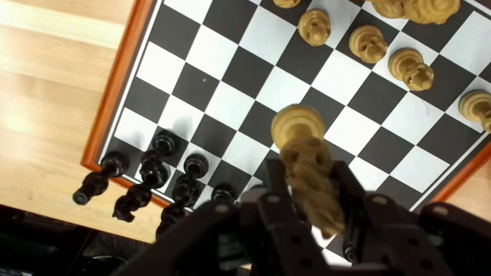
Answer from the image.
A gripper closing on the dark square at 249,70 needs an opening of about 38 millimeters.
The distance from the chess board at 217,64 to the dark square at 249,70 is 32 millimeters.
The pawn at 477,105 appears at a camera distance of 301 millimeters.
